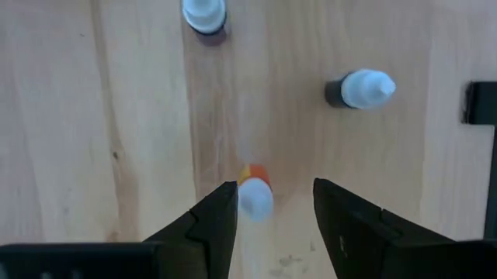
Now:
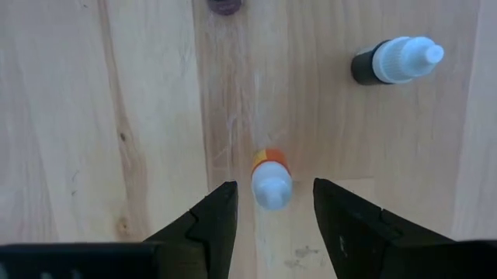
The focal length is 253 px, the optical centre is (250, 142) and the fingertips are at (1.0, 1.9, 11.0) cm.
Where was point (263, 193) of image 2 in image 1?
[248, 206]
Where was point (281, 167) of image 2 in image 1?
[263, 183]
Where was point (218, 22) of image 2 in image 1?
[206, 52]
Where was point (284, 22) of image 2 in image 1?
[265, 53]
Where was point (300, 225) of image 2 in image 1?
[283, 236]
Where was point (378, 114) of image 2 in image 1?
[350, 133]
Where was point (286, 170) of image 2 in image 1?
[267, 186]
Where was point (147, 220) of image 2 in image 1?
[137, 234]
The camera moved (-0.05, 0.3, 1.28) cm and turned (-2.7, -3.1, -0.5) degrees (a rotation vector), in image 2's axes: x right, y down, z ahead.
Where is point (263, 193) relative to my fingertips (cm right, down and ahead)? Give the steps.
Match in image 1: (248, 206)
Lens distortion: small
Without the rotation = (248, 206) rotated by (2.7, 3.1, 0.5) degrees = (261, 194)
Disparity in x = 261 - 263 = -2 px, too small to triangulate
Depth ≈ 10.0 cm
Right of the camera = (x - centre x) × depth / focal length = (263 - 250) × 10.0 / 253 = 0.5 cm
Down from the camera = (y - centre y) × depth / focal length = (193 - 142) × 10.0 / 253 = 2.0 cm
From the fingertips = (right, down, depth) - fingertips = (0.5, 2.0, 10.0) - (1.0, 1.9, 11.0) = (-0.5, 0.1, -1.0) cm
If I closed now, would that point be between the fingertips? yes
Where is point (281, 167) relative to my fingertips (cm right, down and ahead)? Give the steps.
Match in image 1: (263, 183)
Lens distortion: small
Without the rotation = (263, 183) rotated by (2.7, 3.1, 0.5) degrees = (276, 171)
Disparity in x = 276 - 281 = -5 px, too small to triangulate
Depth ≈ 10.9 cm
Right of the camera = (x - centre x) × depth / focal length = (281 - 250) × 10.9 / 253 = 1.3 cm
Down from the camera = (y - centre y) × depth / focal length = (167 - 142) × 10.9 / 253 = 1.1 cm
From the fingertips = (right, down, depth) - fingertips = (1.3, 1.1, 10.9) - (1.0, 1.9, 11.0) = (0.3, -0.8, -0.1) cm
If I closed now, would that point be between the fingertips? yes
